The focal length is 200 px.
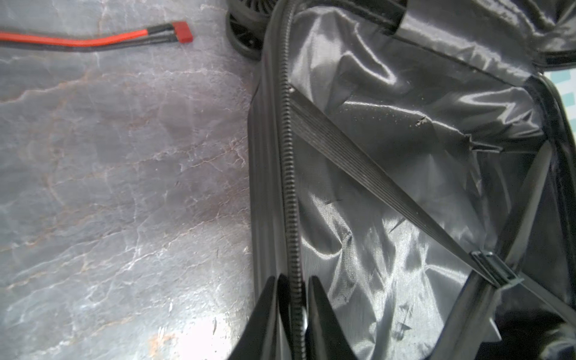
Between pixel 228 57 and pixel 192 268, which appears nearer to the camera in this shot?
pixel 192 268

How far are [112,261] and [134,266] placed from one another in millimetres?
13

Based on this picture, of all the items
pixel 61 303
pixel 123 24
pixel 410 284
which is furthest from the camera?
pixel 410 284

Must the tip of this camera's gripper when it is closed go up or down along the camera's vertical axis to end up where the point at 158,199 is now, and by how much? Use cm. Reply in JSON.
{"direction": "up", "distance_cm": 3.4}

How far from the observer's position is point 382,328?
22.2 cm

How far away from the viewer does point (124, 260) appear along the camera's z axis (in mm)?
136

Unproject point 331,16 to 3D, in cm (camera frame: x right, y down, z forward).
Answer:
(2.3, -8.5, 11.4)

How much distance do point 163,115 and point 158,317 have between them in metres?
0.14

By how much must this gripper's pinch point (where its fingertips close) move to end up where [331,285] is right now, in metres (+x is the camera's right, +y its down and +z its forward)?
(0.042, 0.054, 0.109)

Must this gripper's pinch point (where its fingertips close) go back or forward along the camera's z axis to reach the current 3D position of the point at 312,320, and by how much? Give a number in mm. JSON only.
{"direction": "back", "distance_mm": 27}

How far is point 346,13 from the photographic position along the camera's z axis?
0.361 ft

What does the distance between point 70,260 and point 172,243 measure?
0.06 meters

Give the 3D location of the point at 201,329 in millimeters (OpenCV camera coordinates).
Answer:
(-67, 109, 153)

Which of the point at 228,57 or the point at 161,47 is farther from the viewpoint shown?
the point at 228,57

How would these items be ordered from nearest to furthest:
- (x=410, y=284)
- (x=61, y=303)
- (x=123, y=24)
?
(x=61, y=303)
(x=123, y=24)
(x=410, y=284)

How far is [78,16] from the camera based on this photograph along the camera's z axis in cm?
13.5

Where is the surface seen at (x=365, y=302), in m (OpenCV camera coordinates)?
(0.082, 0.128, 0.218)

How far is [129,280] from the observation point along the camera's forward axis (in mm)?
136

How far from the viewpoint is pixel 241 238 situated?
0.17 m

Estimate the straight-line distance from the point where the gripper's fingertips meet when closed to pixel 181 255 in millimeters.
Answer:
98

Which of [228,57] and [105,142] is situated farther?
[228,57]

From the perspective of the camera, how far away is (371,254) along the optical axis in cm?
22.9

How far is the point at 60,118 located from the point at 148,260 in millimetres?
102

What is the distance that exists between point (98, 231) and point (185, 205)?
2.06 inches

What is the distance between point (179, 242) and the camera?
15.1 centimetres

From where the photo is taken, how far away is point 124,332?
0.437 ft

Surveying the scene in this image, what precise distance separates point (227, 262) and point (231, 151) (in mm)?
87
